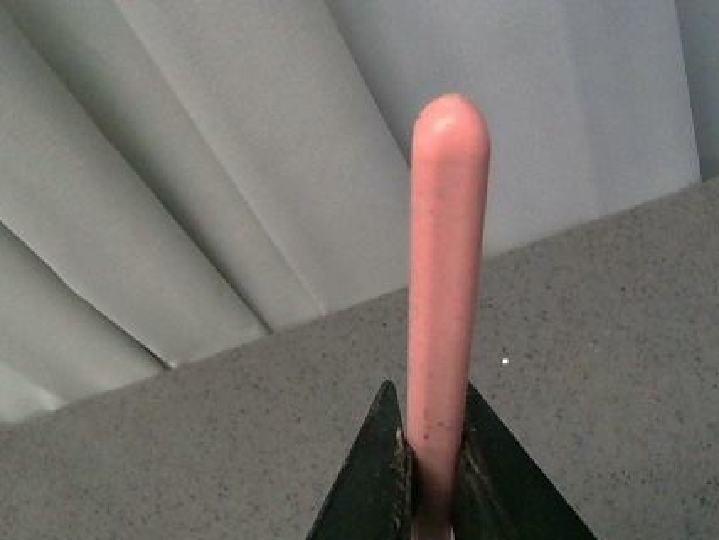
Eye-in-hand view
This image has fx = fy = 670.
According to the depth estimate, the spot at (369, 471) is 78 millimetres from the camera.
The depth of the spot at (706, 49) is 397 millimetres.
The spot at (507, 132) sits 392 millimetres from the camera.
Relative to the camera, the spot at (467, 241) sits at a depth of 70 millimetres.
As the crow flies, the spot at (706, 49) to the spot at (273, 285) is 312 millimetres.
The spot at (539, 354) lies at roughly 387 millimetres from the camera.
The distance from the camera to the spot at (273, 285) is 468 millimetres.
